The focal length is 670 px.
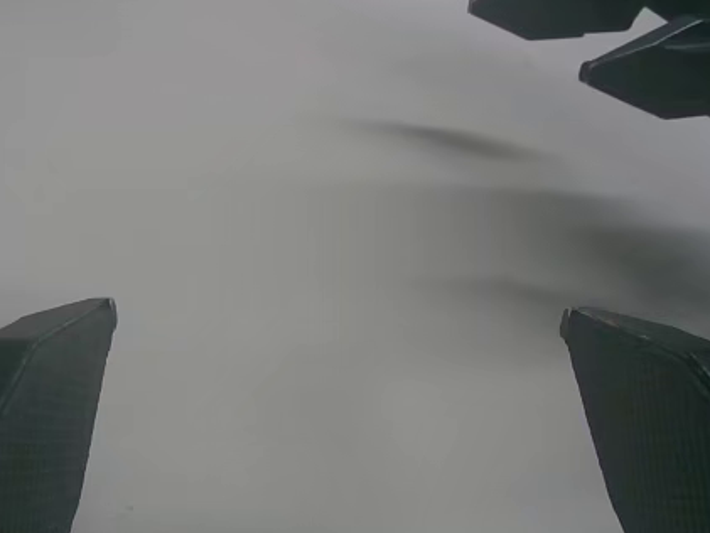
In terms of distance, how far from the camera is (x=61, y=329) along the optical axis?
0.077 meters

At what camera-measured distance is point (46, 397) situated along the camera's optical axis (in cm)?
7.1

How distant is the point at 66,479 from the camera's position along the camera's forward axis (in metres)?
0.076

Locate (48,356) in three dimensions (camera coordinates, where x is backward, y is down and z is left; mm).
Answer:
(-72, 10, 35)

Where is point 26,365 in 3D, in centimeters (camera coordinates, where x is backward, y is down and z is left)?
(-6.7, 1.0, 3.5)

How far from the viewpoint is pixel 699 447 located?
0.234 ft

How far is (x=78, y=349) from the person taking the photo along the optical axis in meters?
0.083

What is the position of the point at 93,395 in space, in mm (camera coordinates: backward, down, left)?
(-87, 18, 36)

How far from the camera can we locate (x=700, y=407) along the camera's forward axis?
7.1 cm

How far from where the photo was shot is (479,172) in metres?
0.255

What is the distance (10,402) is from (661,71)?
200 mm

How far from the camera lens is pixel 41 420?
0.069m

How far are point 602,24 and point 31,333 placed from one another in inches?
9.43

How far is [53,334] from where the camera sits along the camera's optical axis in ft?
0.244
